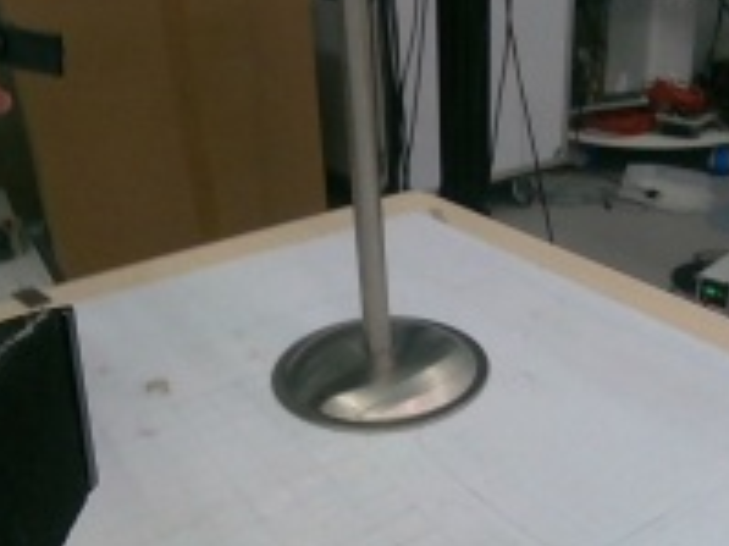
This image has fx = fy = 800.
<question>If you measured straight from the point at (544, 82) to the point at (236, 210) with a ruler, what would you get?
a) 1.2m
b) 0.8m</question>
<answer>a</answer>
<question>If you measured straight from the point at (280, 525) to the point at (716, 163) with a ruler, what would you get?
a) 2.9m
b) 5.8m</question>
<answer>a</answer>
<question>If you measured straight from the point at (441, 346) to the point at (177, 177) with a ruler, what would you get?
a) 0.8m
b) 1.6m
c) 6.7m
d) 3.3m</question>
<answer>b</answer>
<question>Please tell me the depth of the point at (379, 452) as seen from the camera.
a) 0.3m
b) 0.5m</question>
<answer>b</answer>
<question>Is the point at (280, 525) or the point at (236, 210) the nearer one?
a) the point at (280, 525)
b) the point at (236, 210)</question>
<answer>a</answer>
